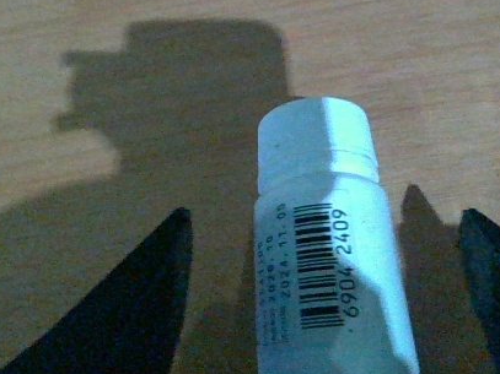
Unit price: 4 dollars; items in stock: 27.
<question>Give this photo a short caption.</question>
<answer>White bottle on a wooden surface</answer>
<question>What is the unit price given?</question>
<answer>The unit price is 4 dollars.</answer>
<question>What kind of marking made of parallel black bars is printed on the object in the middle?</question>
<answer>It has a black barcode printed on it.</answer>
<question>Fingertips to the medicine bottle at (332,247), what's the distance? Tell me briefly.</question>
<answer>My estimate: 0.8 centimetres.</answer>
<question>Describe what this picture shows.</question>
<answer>A small white bottle with a cap and printed black markings lies on a wooden surface, with dark gripper parts at the edges and shadows around it.</answer>
